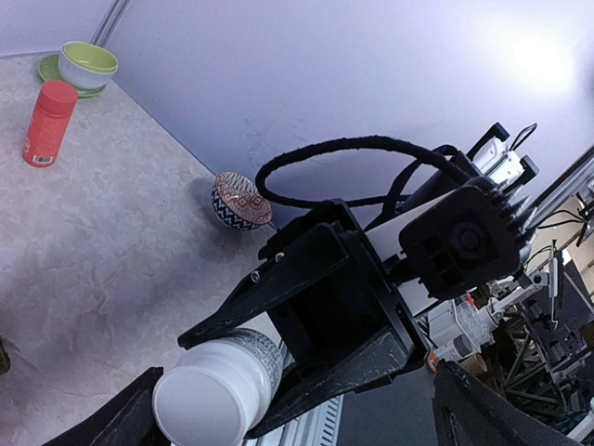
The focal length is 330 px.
Input: Which side of the image centre has room free of the small bottle near (57,101), left or right?
(a) right
(b) left
Output: a
Input: Would the right arm have the shorter reach to the small bottle near (57,101), if arms stood at the photo's left and right edges?
(a) no
(b) yes
Output: a
